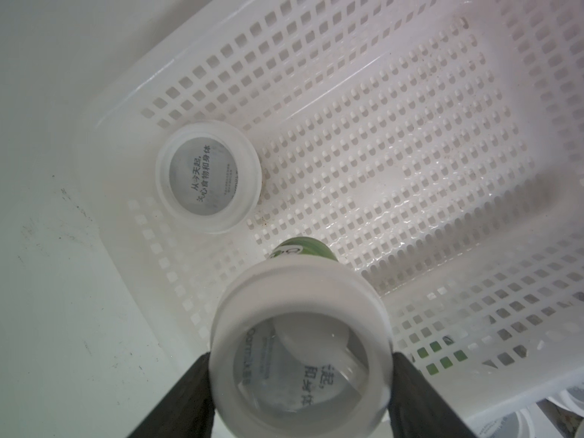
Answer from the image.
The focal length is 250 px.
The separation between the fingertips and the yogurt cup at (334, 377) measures 1.3 centimeters.
